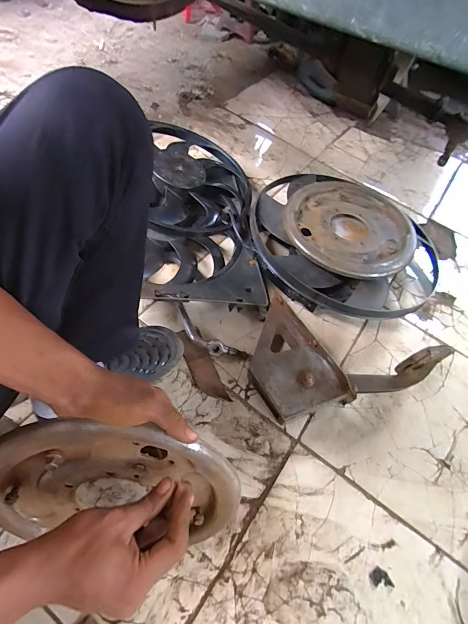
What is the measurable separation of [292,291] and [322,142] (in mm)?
625

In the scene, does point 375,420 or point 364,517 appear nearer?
point 364,517

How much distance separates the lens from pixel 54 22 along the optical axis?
122.2 centimetres

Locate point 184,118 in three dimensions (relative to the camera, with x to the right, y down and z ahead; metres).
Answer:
(-0.159, -0.624, 1.081)

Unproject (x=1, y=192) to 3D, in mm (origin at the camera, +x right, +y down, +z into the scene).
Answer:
(-213, -109, 307)

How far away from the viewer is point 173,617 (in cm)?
46.7

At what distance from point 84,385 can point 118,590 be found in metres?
0.17

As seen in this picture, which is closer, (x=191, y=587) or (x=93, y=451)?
(x=93, y=451)

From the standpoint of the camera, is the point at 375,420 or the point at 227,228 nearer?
the point at 375,420

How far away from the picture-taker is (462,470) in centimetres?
60.0

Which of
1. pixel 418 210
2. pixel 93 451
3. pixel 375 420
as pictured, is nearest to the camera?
pixel 93 451

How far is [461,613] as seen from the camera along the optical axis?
49.6 centimetres

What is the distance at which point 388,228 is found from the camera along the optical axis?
0.75m

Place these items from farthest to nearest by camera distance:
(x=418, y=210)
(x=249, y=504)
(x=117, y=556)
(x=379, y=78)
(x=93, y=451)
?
(x=418, y=210) → (x=249, y=504) → (x=379, y=78) → (x=93, y=451) → (x=117, y=556)

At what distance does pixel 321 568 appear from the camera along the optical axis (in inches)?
20.19

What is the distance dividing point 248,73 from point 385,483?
1290 mm

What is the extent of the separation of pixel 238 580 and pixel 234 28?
164.2 centimetres

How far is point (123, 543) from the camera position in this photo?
0.29 meters

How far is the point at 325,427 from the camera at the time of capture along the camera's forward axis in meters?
0.62

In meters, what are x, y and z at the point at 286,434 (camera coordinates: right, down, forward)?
(0.095, 0.224, 0.613)

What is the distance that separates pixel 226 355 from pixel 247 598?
38.1cm

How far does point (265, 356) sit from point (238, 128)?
78.2cm

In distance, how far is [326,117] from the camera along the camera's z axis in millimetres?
1124
